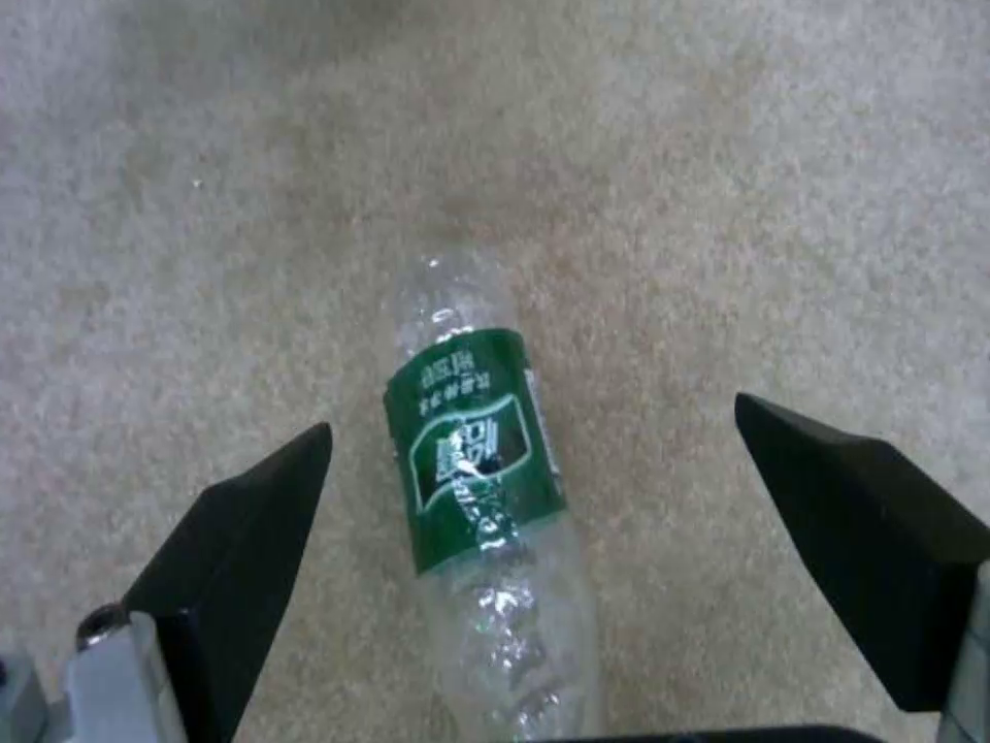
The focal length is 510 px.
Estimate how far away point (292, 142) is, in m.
0.279
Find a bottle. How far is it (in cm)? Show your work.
Pixel: (506, 600)
Edges: (409, 516), (560, 485)
Size in the image = sqrt((560 - 409)**2 + (516 - 485)**2) = 154 px
Physical size ~ 5.6 cm
Depth = focal length * physical size / size in the image = 510 * 5.6 / 154 = 18.5 cm
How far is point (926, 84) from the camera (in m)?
0.338
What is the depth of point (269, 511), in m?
0.098
